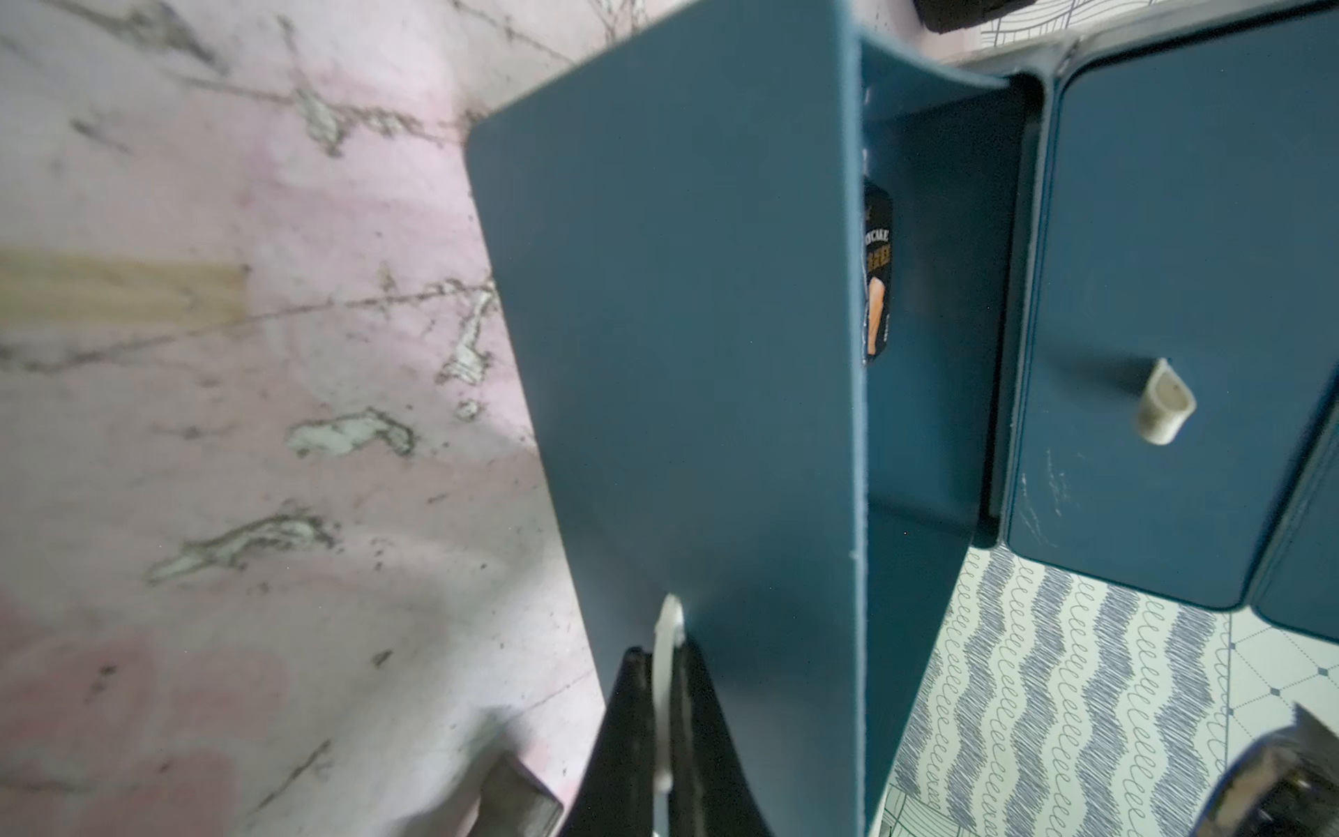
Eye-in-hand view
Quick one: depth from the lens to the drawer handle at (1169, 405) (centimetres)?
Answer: about 14.6 cm
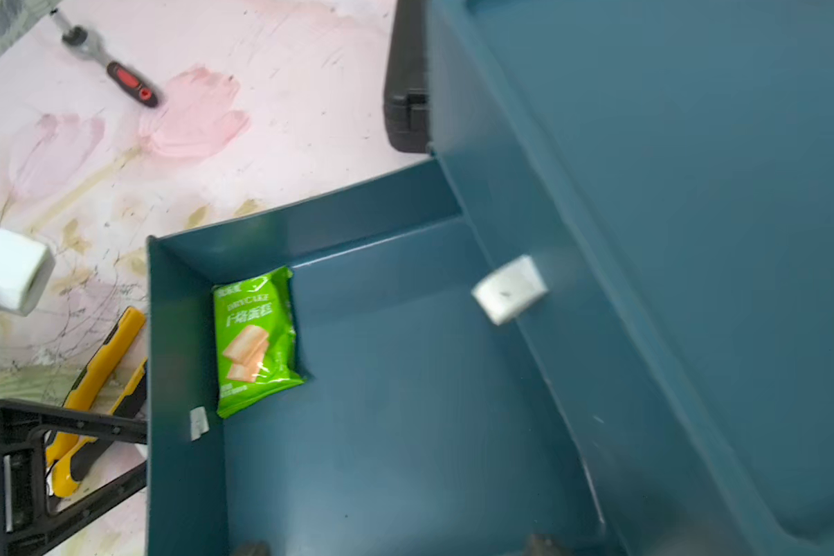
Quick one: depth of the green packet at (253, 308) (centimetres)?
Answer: about 27.9 cm
